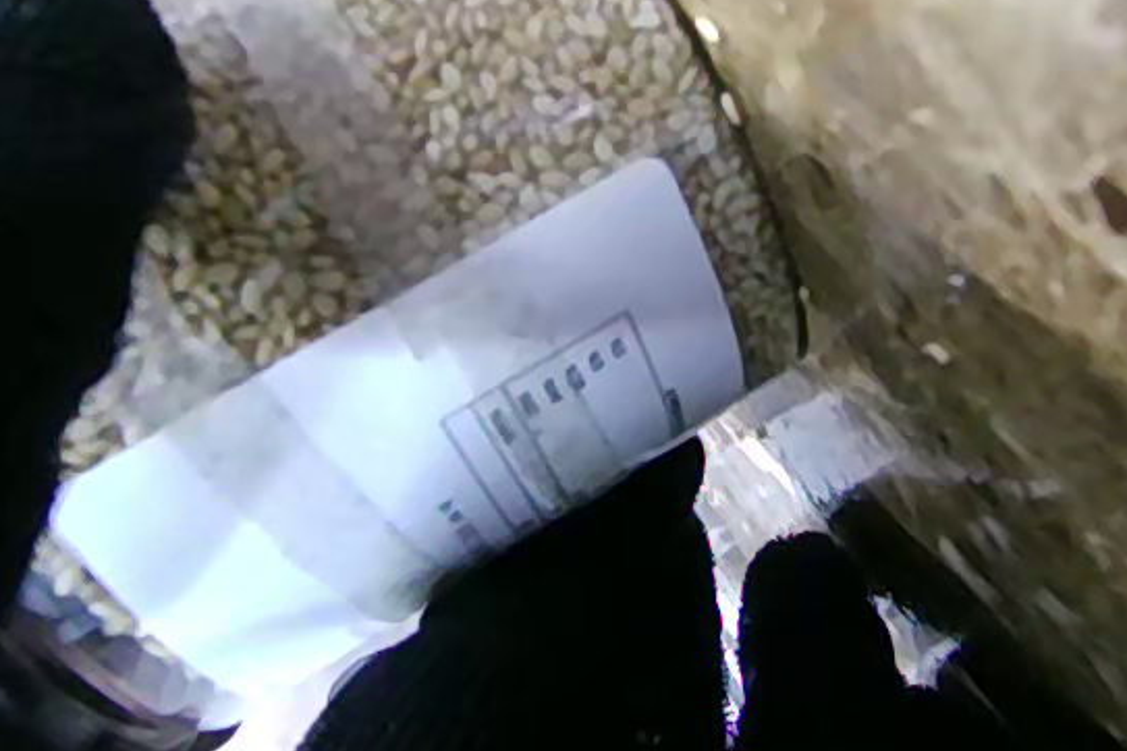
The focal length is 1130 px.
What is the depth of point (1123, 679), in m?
0.092
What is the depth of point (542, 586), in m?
0.113
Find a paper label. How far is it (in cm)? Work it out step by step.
Position in the image: (457, 401)
Endpoints: (133, 602), (718, 275)
Size in pixels = √((718 - 133)² + (602 - 275)²) = 670 px
True size ≈ 6.1 cm
Distance = focal length × true size / size in pixels = 1130 × 6.1 / 670 = 10.3 cm
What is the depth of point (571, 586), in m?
0.114
